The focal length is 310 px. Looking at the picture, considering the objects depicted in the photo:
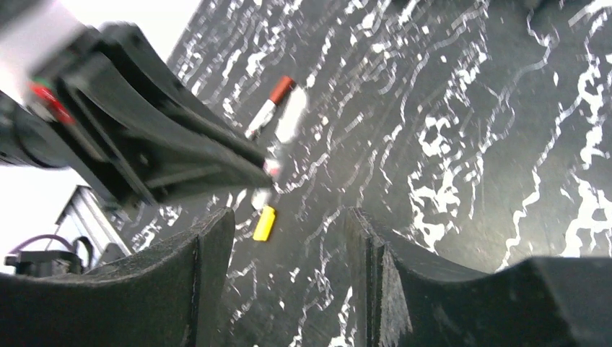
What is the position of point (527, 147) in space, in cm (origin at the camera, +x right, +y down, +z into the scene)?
(19.0, -2.5, 26.6)

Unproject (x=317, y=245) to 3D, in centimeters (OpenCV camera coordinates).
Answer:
(1.2, 7.4, 33.8)

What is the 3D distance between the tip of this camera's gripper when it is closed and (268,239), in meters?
0.234

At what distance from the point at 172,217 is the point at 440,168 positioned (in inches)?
15.13

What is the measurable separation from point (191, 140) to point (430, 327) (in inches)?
6.21

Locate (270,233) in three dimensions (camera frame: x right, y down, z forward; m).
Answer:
(-0.043, 0.067, 0.375)

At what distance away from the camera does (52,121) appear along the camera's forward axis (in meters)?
0.145

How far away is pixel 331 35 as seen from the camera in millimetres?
427

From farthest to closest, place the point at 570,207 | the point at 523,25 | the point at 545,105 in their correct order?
1. the point at 523,25
2. the point at 545,105
3. the point at 570,207

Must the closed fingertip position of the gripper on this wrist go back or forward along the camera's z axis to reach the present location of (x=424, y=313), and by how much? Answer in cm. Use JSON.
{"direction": "back", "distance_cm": 9.3}

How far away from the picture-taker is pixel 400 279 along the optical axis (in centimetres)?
6.8

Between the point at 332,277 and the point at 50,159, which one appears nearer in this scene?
the point at 50,159

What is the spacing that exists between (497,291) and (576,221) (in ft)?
0.871

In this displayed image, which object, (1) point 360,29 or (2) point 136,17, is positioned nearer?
(1) point 360,29

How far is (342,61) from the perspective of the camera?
0.402 metres

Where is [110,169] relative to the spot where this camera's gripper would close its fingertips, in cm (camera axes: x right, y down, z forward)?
(-10.6, -2.1, 3.2)

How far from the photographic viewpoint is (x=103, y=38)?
158 millimetres

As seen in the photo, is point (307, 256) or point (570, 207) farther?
point (307, 256)

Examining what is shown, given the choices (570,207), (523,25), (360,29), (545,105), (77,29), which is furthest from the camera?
(360,29)

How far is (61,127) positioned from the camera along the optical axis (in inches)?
5.89

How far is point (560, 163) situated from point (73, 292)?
1.042ft

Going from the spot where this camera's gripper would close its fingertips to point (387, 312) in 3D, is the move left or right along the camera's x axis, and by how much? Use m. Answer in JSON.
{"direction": "right", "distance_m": 0.029}

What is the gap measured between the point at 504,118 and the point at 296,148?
0.733ft

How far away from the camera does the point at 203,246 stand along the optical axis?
10.0 centimetres

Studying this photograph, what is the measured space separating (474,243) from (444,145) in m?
0.095

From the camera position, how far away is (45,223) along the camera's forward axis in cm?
63.7

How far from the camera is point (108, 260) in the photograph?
521mm
